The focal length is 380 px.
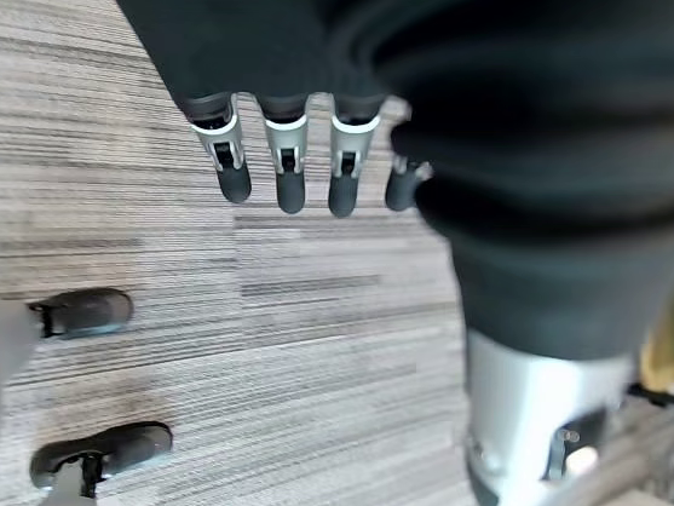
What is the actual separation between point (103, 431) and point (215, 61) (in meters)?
0.607

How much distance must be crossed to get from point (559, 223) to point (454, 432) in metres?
0.833

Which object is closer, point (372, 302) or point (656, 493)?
point (372, 302)

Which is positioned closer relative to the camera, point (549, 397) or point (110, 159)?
point (549, 397)

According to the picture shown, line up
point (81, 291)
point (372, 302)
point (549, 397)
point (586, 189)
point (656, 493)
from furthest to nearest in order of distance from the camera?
point (656, 493) → point (372, 302) → point (81, 291) → point (549, 397) → point (586, 189)

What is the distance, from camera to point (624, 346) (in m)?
0.066

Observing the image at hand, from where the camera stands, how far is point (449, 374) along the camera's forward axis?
2.495 feet

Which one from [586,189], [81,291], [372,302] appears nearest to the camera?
[586,189]

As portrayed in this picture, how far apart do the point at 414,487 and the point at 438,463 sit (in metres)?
0.069

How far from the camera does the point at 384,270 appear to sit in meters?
0.702

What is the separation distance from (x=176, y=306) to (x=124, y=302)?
0.218 feet

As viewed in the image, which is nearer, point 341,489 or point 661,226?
point 661,226

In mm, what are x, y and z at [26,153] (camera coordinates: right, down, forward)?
(-390, -125, 490)

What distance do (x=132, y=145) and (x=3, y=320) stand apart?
0.273 metres

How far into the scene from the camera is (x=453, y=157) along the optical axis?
0.184 ft

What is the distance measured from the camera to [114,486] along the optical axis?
520 millimetres

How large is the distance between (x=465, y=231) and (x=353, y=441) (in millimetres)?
699

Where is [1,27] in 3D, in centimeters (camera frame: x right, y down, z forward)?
(-40.8, -27.5, 47.5)

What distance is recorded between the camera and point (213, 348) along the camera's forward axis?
0.578 metres

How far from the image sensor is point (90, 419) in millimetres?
514

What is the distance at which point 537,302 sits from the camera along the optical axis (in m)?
0.062

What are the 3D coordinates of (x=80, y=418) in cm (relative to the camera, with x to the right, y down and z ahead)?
(-34.5, 22.3, 50.9)

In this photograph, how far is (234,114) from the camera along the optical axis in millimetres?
113
